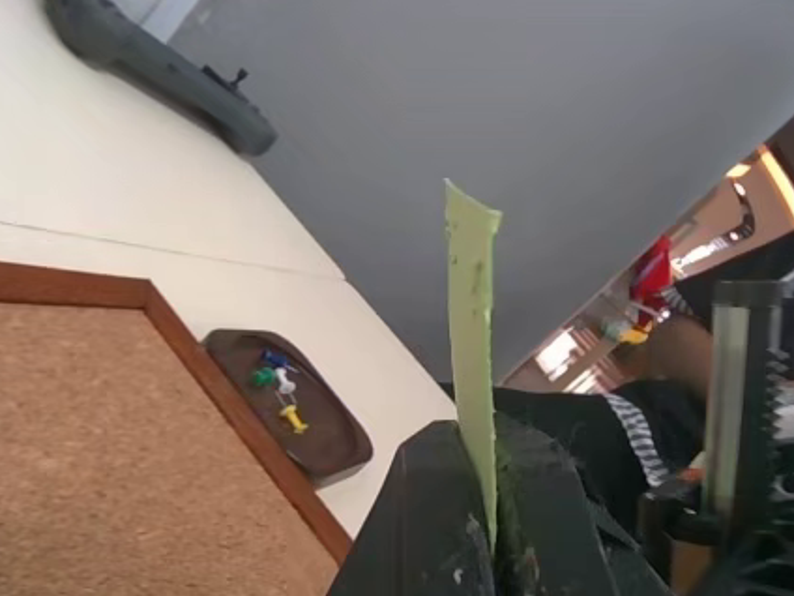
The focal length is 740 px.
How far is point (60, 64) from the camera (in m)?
0.48
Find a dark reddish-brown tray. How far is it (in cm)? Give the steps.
Pixel: (334, 448)
Opposite edges: (236, 330), (350, 472)
Size in the image = sqrt((350 - 236)^2 + (472 - 330)^2) = 182 px
Actual size: about 9.0 cm
Depth = focal length * actual size / size in the image = 740 * 9.0 / 182 = 36.6 cm
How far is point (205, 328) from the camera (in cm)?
36.8
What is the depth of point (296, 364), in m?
0.40
